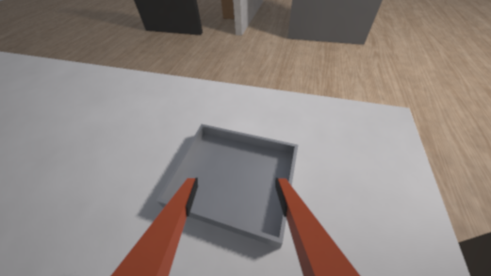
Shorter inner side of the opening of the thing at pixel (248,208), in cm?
About 9.4 centimeters
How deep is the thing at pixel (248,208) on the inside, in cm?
About 1.5 centimeters
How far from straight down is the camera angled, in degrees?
About 38 deg
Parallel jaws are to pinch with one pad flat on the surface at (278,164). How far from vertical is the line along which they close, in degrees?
About 0 deg
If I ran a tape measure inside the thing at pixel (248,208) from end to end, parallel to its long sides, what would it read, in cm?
About 11.3 centimeters
